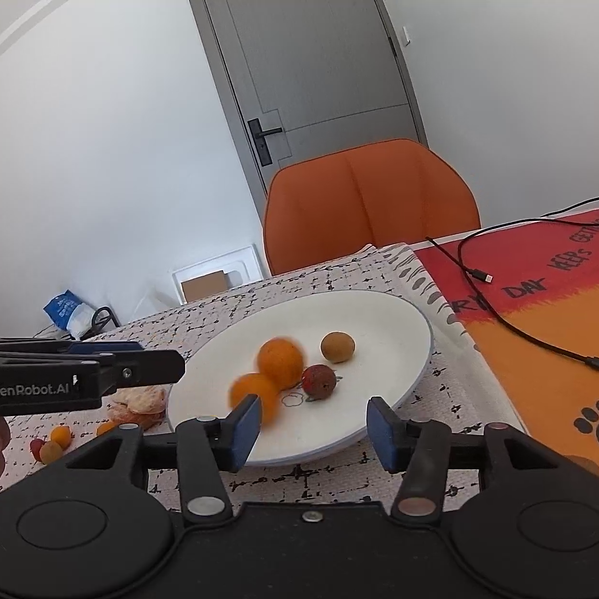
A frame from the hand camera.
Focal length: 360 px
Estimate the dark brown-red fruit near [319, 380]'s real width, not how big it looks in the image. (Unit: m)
0.025 m
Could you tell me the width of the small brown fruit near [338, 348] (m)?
0.027 m
